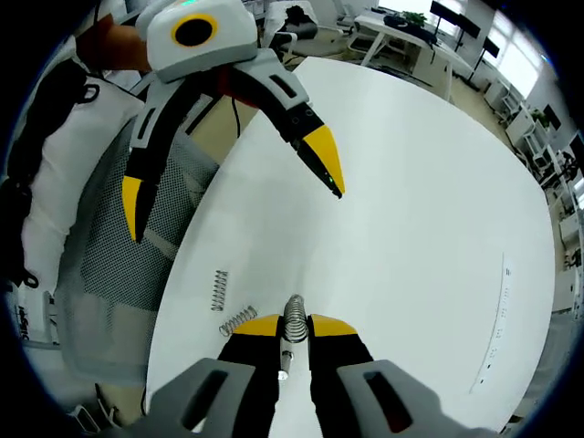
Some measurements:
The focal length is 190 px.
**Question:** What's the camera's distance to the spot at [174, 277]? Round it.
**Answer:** ~0.23 metres

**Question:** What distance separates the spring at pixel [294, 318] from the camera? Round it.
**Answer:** ~0.11 metres

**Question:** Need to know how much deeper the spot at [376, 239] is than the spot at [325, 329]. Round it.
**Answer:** ~0.16 metres

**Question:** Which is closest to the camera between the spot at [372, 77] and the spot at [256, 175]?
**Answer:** The spot at [256, 175]

